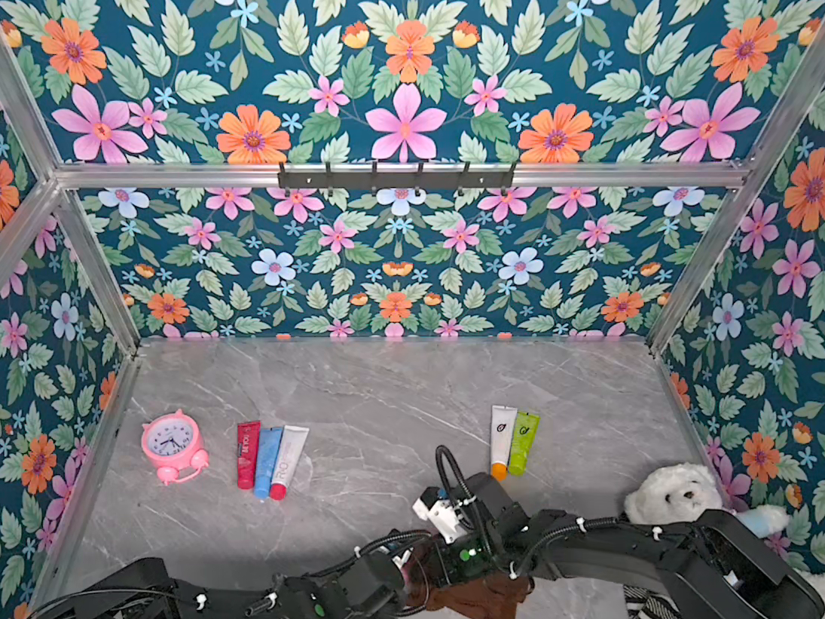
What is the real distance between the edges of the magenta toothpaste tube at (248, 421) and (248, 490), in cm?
14.3
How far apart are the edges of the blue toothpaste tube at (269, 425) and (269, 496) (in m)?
0.147
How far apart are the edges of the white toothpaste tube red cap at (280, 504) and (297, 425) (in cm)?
15.7
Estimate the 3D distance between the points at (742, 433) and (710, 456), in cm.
10.2
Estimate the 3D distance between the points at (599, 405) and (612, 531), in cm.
58.8
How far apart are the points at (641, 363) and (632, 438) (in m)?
0.213
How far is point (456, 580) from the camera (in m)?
0.784
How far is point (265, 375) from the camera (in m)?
1.162
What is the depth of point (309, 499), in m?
0.978
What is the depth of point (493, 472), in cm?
99.4
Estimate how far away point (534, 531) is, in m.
0.678
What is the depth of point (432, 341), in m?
1.254
